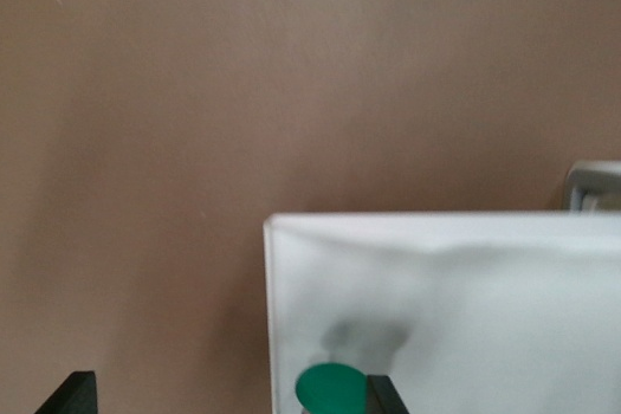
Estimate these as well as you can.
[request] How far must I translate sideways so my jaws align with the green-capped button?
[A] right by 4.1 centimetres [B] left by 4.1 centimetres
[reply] A
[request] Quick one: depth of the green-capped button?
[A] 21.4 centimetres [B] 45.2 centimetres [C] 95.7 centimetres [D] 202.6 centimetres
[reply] A
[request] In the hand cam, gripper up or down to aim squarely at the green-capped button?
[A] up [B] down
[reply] B
